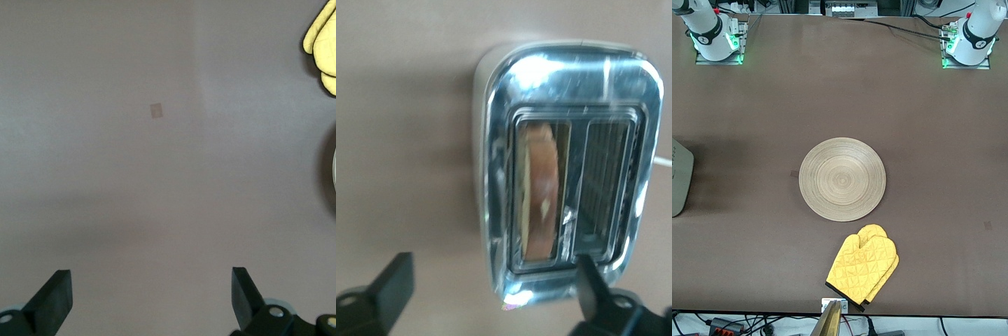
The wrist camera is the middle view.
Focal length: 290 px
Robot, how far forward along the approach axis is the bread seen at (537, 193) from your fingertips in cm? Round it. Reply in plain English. Roughly 4 centimeters.
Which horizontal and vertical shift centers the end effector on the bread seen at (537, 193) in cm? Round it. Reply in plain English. You'd go 3 centimeters to the right and 3 centimeters up.
